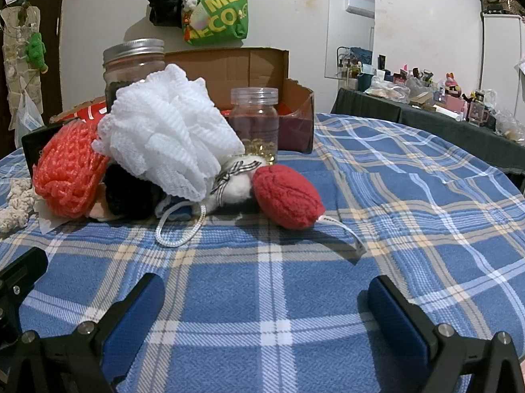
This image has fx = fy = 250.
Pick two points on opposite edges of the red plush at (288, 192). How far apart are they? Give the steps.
Actual size ≈ 3.2 cm
Edge pixels: (266, 215), (304, 177)
Apparent size = √((304 − 266)² + (215 − 177)²) = 54 px
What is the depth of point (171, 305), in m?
0.099
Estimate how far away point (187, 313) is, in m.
0.096
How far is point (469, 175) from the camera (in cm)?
24.5
